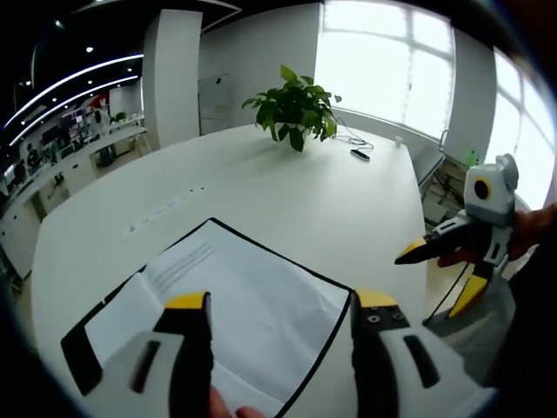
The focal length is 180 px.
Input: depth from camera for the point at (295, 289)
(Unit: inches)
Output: About 10 inches.
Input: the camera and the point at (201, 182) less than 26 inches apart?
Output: Yes
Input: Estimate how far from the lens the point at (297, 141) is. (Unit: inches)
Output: It's 27 inches away.
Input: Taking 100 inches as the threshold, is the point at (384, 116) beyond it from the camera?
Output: No
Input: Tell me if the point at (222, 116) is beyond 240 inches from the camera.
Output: No
